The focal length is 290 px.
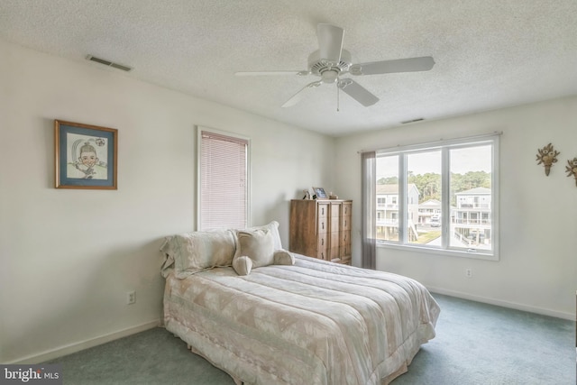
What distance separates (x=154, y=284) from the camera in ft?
10.2

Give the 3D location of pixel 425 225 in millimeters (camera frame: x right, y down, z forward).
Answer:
(2135, 521, 4523)

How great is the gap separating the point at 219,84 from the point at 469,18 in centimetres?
226

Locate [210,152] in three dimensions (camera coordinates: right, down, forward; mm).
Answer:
(-975, -496, 3619)

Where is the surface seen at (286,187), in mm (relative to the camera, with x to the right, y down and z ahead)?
(-36, -72, 4625)

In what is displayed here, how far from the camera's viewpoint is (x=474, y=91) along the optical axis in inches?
127

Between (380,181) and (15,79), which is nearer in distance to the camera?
(15,79)

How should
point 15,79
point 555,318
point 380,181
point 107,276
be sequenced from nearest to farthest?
point 15,79 < point 107,276 < point 555,318 < point 380,181

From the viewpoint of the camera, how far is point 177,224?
3.28 metres

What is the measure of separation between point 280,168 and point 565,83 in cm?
345

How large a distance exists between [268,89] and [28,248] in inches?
103

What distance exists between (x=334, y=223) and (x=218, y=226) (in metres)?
1.93

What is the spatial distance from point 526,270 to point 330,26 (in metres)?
3.90

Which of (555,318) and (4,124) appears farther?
(555,318)

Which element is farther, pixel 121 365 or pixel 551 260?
pixel 551 260

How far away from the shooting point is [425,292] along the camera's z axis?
8.77ft

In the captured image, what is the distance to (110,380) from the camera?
216 cm

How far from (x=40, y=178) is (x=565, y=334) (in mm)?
5150

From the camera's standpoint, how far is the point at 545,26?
2.02 metres

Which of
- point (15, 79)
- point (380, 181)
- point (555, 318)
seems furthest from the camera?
point (380, 181)

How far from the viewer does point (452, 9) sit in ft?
6.11

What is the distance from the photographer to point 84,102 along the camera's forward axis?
266 centimetres

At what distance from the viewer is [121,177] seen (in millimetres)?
2871
